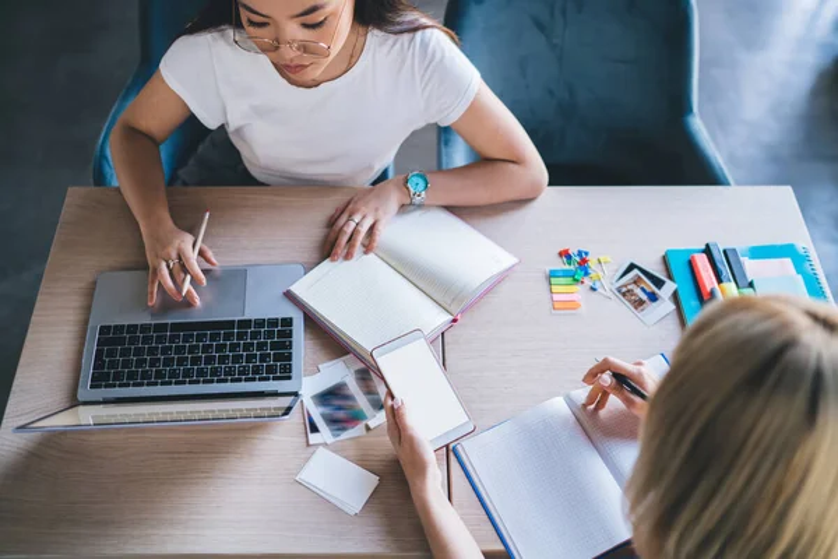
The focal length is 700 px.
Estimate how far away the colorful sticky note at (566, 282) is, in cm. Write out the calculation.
Opposite edges: (549, 281), (578, 281)
True span: about 5.5 cm
Span in pixels = 578 - 549 = 29 px
Depth = focal length * true span / span in pixels = 700 * 5.5 / 29 = 132.8 cm
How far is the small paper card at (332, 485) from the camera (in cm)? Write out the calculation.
Opposite edges: (306, 461), (368, 500)
True span: about 11.3 cm
Span in pixels = sqrt((368 - 306)^2 + (500 - 461)^2) = 73 px
Depth = focal length * true span / span in pixels = 700 * 11.3 / 73 = 108.4 cm
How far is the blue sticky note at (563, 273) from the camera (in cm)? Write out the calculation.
Opposite edges: (547, 273), (575, 273)
True span: about 5.4 cm
Span in pixels = 575 - 547 = 28 px
Depth = focal length * true span / span in pixels = 700 * 5.4 / 28 = 135.0 cm
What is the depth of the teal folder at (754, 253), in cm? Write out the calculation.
Opposite edges: (676, 288), (818, 265)
True span: about 27.3 cm
Span in pixels = sqrt((818 - 676)^2 + (288 - 265)^2) = 144 px
Depth = focal length * true span / span in pixels = 700 * 27.3 / 144 = 132.7 cm
